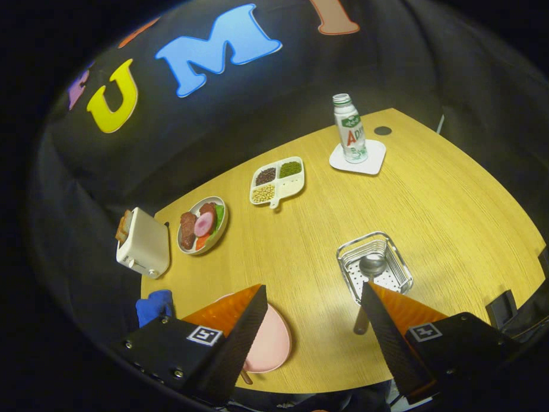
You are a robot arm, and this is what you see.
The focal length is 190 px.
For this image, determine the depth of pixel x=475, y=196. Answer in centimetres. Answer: approx. 22.0 cm
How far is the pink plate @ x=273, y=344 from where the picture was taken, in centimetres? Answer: approx. 23.9 cm
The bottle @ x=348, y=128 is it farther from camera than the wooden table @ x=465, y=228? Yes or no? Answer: yes
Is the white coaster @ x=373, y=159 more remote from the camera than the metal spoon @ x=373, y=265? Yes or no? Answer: yes
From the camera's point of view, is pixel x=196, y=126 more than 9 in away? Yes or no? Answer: yes
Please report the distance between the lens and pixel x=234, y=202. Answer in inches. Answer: approx. 21.5 in
